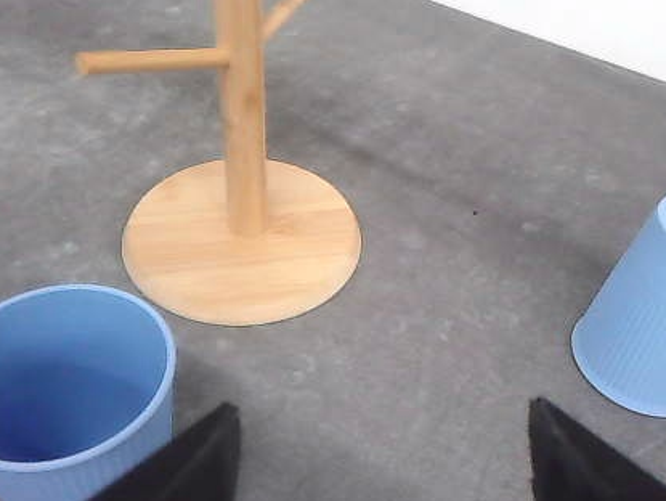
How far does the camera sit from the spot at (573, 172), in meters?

0.557 m.

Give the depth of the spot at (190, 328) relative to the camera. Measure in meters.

0.426 m.

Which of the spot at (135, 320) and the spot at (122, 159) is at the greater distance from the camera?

The spot at (122, 159).

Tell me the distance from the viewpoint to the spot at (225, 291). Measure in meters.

0.436 m.

